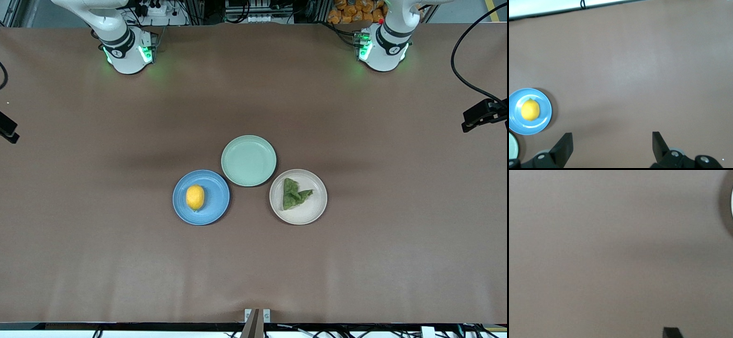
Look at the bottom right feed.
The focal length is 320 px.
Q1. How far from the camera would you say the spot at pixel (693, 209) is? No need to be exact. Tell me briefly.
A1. It's about 0.60 meters away.

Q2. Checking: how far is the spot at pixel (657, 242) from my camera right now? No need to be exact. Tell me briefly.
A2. Depth: 0.62 meters.

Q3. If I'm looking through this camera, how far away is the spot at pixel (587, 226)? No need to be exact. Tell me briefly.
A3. About 0.60 meters.

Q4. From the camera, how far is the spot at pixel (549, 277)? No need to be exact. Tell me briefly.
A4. 0.62 meters or so.

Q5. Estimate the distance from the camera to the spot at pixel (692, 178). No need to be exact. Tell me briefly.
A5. That's 0.59 meters.

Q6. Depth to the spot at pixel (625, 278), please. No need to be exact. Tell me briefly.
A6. Approximately 0.63 meters.

